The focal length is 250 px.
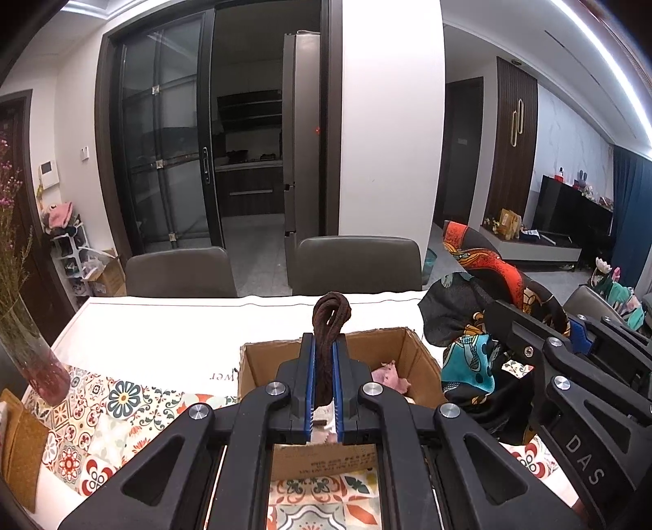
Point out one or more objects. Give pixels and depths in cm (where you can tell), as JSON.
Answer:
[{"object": "cardboard box", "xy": [420, 367], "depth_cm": 30.7}, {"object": "vase", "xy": [35, 359]}]

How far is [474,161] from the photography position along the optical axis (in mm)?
2349

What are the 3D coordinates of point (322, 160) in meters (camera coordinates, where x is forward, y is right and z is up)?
(1.316, -0.001, 0.666)

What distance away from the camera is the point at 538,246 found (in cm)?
199.0

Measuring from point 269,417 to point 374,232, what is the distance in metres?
1.472

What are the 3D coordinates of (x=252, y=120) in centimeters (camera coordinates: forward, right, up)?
(287.3, -96.8, 216.2)

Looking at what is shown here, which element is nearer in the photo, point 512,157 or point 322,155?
point 322,155

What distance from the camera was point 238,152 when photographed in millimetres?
3089

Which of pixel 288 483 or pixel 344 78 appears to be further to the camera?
pixel 344 78

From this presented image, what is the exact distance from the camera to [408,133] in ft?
3.785

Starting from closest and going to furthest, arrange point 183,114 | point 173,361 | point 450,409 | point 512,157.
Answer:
point 450,409 < point 173,361 < point 183,114 < point 512,157

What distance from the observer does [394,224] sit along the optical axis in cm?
144.8

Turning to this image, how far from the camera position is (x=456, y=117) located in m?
2.477

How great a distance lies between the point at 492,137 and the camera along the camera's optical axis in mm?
1840

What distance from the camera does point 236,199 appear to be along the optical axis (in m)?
3.187

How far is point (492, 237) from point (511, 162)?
34.86 inches

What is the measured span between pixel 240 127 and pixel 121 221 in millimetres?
2351

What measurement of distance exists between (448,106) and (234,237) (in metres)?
3.374
